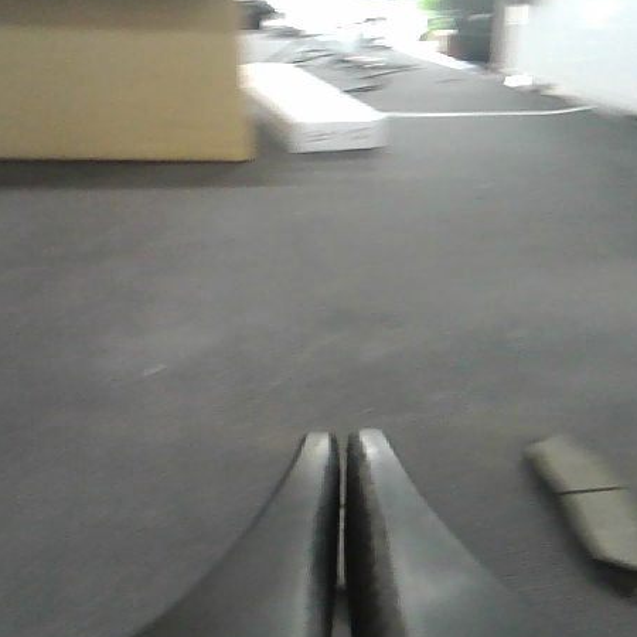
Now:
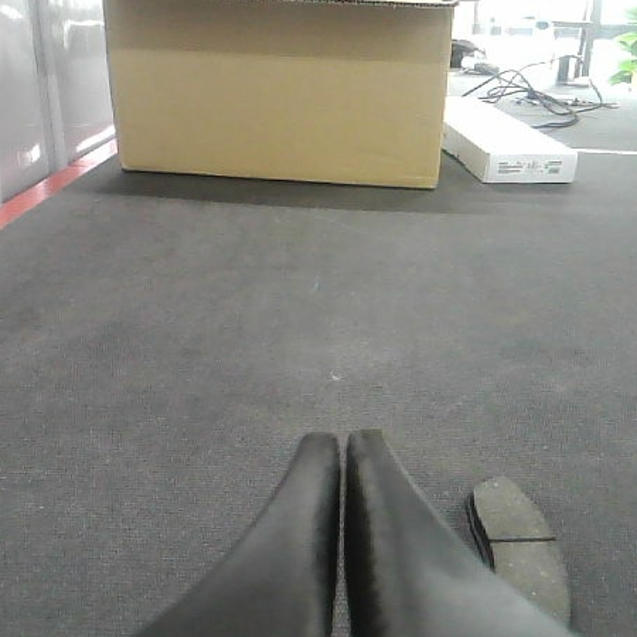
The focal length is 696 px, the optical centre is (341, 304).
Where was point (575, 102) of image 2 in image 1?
[379, 65]
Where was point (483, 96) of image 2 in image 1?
[288, 61]
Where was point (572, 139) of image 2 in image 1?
[378, 102]
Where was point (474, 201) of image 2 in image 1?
[286, 172]
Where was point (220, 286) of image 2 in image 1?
[20, 283]
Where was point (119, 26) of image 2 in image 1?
out of view
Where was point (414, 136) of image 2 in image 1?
[220, 108]
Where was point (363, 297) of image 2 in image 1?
[180, 281]
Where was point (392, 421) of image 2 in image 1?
[217, 406]
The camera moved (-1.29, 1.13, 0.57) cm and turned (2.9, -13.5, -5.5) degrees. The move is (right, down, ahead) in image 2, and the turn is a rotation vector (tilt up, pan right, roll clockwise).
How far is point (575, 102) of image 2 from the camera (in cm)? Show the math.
Same point in image 1: (379, 65)
Lens distortion: small
Without the rotation = (379, 65) rotated by (-2.9, 13.5, 5.5) degrees = (569, 107)
Parallax in x = 569 - 575 = -6 px, too small to triangulate
Estimated depth ≈ 190.7 cm
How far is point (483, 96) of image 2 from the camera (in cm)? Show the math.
Same point in image 1: (288, 61)
Lens distortion: small
Without the rotation = (288, 61) rotated by (-2.9, 13.5, 5.5) degrees = (474, 101)
Parallax in x = 474 - 483 = -9 px, too small to triangulate
Estimated depth ≈ 197.9 cm
